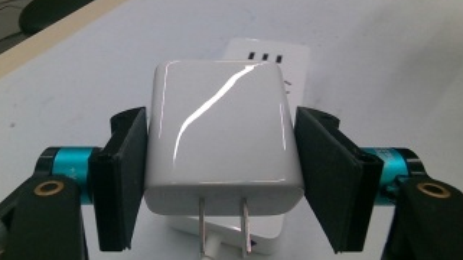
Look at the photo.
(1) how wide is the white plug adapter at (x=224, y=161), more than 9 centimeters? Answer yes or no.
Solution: no
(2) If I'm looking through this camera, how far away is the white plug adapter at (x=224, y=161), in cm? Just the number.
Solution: 8.1
